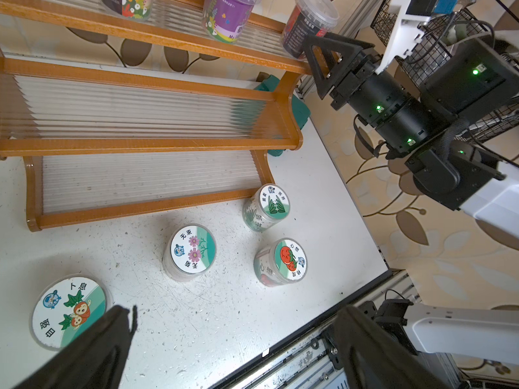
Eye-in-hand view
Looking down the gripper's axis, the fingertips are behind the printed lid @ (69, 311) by 12 cm.
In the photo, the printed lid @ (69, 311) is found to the left of the gripper.
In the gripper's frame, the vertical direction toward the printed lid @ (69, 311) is down.
